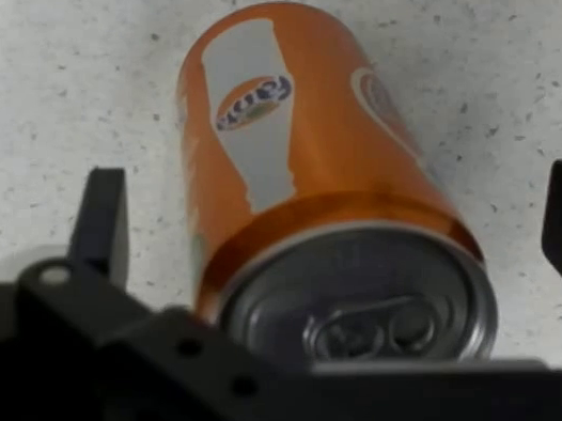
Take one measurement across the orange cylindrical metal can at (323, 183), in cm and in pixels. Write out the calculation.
Physical size ~ 4.8 cm
Endpoints: (187, 195), (426, 174)
Apparent size = sqrt((426 - 187)**2 + (195 - 174)**2) = 240 px
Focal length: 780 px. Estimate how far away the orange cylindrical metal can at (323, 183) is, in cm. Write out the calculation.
Distance = focal length * physical size / apparent size = 780 * 4.8 / 240 = 15.6 cm
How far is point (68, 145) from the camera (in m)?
0.233
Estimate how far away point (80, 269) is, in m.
0.118
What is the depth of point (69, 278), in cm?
11.6
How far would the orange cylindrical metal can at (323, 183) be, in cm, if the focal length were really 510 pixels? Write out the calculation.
Distance = focal length * physical size / apparent size = 510 * 4.8 / 240 = 10.2 cm
